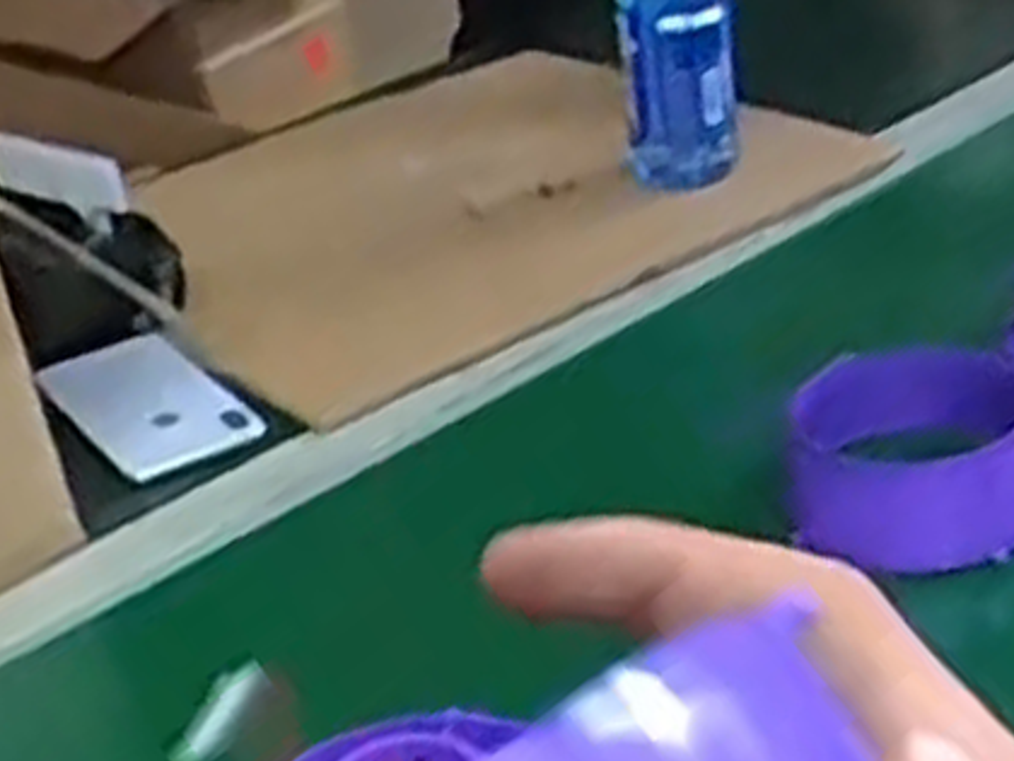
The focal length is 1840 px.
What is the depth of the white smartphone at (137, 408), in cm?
97.2
